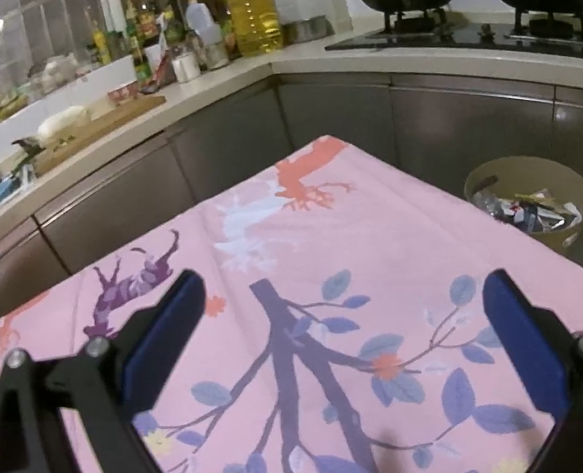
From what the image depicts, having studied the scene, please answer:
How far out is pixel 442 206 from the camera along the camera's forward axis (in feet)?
1.29

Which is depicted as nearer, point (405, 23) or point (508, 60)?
point (508, 60)

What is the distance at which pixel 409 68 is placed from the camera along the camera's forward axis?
2.023 feet

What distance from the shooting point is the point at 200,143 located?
82.8 centimetres

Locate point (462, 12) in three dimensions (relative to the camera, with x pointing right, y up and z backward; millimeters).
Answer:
(552, 736, -845)

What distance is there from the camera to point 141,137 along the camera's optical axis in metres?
0.70

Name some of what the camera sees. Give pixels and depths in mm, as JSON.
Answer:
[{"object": "pink floral tablecloth", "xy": [338, 276], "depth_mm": 369}, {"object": "beige round trash bin", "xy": [531, 180], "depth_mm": 480}, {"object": "cutting board", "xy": [101, 122], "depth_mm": 767}]

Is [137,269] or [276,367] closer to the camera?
[276,367]

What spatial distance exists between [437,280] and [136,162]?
0.68 meters

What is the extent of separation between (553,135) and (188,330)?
0.69 m

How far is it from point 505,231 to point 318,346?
240mm

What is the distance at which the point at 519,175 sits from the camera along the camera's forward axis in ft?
1.61

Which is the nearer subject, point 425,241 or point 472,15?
point 425,241

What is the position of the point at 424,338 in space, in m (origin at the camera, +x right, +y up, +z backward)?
(0.117, -0.097, -0.285)

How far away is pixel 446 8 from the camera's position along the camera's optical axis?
2.865 feet

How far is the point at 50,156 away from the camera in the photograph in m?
0.65

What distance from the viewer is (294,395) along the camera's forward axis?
28.0cm

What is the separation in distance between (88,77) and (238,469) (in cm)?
123.1
